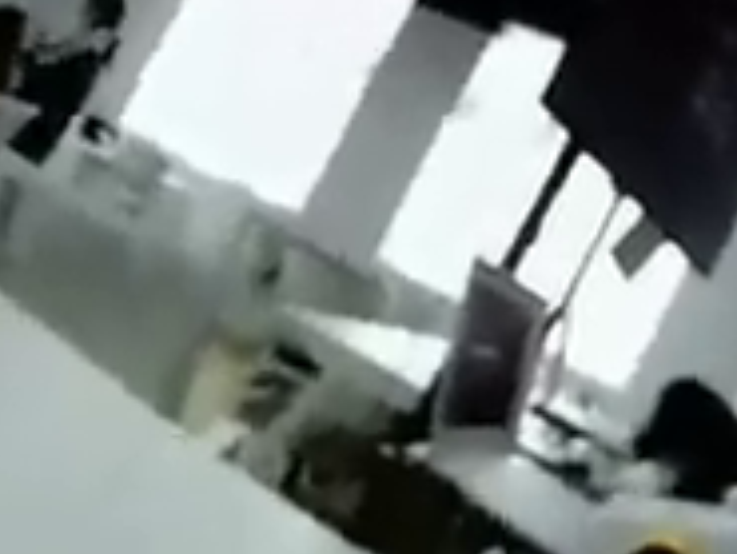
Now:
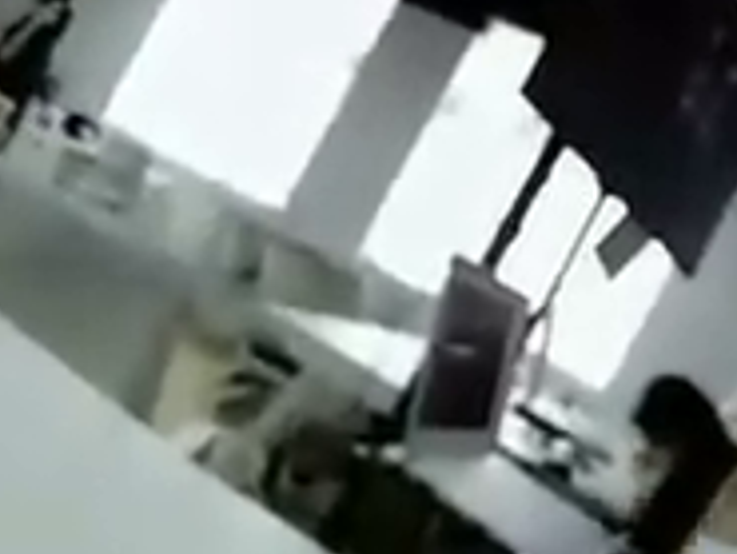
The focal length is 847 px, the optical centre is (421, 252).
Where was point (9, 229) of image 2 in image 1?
[34, 233]
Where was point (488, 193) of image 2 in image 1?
[505, 196]
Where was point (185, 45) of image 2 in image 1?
[201, 50]
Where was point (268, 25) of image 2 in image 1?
[284, 30]
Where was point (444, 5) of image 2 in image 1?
[459, 9]
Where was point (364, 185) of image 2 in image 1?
[381, 188]
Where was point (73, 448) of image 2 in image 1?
[105, 448]
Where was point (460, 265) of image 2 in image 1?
[480, 267]
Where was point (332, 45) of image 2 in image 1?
[348, 50]
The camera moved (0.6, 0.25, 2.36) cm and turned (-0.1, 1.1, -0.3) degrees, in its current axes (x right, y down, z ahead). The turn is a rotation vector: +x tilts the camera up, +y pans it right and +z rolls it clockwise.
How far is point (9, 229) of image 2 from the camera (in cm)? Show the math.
Same point in image 1: (34, 233)
Lens distortion: too large to triangulate
Depth by eye ~ 109.9 cm
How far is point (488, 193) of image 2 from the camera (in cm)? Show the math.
Same point in image 1: (505, 196)
Lens distortion: small
With the camera's turn undone = (505, 196) rotated by (0.1, -1.1, 0.3) degrees = (489, 195)
Shift in y = 195 - 193 = 2 px, too small to triangulate
Depth by eye ~ 457.1 cm
